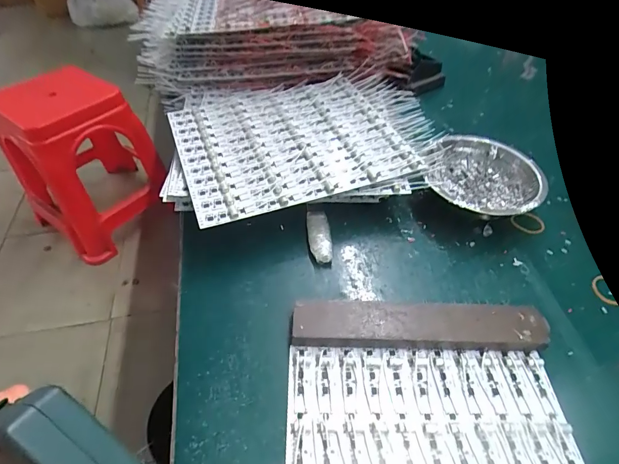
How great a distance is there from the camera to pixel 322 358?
11.40 inches

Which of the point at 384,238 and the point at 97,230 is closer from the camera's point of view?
the point at 384,238

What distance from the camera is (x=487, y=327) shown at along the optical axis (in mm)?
297

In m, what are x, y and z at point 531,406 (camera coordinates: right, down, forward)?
(0.161, 0.127, 0.273)

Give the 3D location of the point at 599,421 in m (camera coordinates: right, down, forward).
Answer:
(0.208, 0.136, 0.269)

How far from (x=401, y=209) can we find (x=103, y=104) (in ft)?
3.26

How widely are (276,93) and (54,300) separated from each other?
3.927 feet

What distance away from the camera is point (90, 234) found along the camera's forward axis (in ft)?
4.18

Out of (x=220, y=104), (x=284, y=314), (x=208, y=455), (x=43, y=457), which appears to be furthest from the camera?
(x=220, y=104)

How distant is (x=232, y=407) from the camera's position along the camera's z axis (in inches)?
10.63

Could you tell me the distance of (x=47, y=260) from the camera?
130.4 centimetres

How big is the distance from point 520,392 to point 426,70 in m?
0.47

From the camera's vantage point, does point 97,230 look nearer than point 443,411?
No

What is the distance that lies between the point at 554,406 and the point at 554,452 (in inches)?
1.28

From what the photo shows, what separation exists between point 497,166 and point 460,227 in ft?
0.34

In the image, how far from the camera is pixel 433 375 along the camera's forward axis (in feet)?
0.93

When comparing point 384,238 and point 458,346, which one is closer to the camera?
point 458,346

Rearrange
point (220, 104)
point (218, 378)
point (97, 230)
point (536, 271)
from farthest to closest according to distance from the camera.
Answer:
point (97, 230) → point (220, 104) → point (536, 271) → point (218, 378)

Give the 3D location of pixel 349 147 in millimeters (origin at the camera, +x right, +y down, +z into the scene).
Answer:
(42, -89, 393)

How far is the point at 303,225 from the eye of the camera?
0.39 meters

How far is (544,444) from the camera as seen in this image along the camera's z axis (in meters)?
0.26

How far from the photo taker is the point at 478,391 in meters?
0.28

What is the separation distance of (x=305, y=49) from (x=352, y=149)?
0.526 feet
